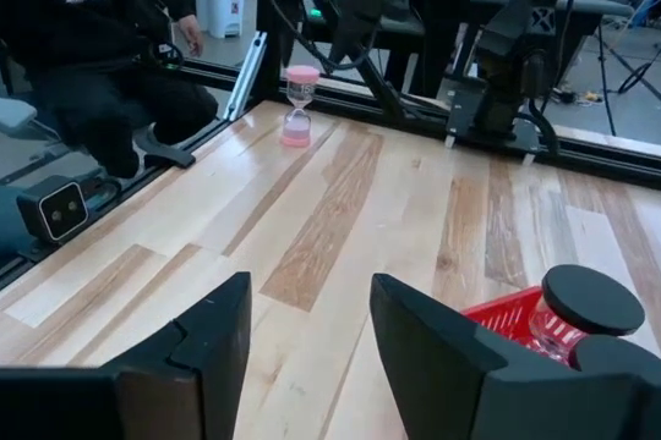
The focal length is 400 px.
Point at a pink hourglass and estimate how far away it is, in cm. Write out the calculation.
Pixel: (302, 75)
Edges: (296, 145), (303, 66)
Span in pixels = √((303 − 296)² + (145 − 66)²) = 79 px
Actual span ≈ 10.3 cm
Distance = focal length × actual span / span in pixels = 400 × 10.3 / 79 = 52.2 cm
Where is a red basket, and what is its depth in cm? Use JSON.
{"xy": [501, 313], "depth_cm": 26.9}
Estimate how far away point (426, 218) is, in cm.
43.9
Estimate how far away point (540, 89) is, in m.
0.511
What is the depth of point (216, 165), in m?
0.500
